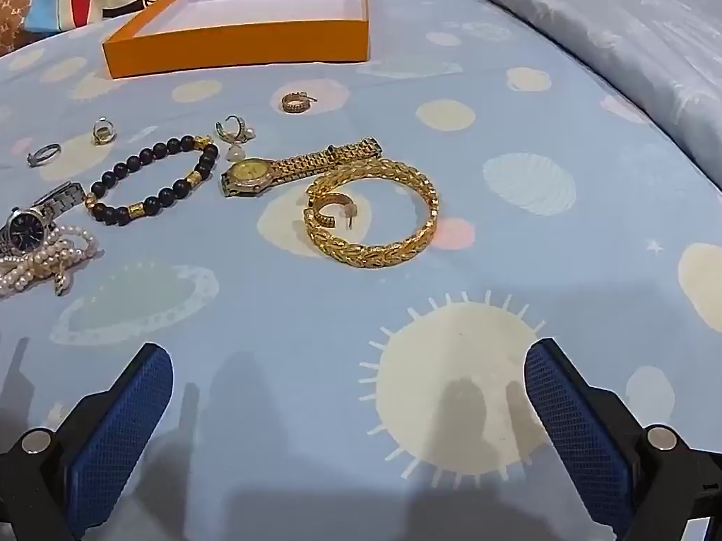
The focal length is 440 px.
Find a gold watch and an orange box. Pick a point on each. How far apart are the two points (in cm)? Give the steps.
Gold watch: at (254, 174), depth ≈ 19.9 cm
Orange box: at (294, 34), depth ≈ 28.1 cm
Gap in the image plane ≈ 10.9 cm
Depth gap = 28.1 - 19.9 = 8.2 cm
Straight-line distance = √(gap in the image plane² + depth gap²) = √(10.9² + 8.2²) = 13.6 cm
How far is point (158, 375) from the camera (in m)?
0.10
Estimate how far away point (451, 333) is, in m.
0.14
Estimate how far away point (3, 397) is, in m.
0.12
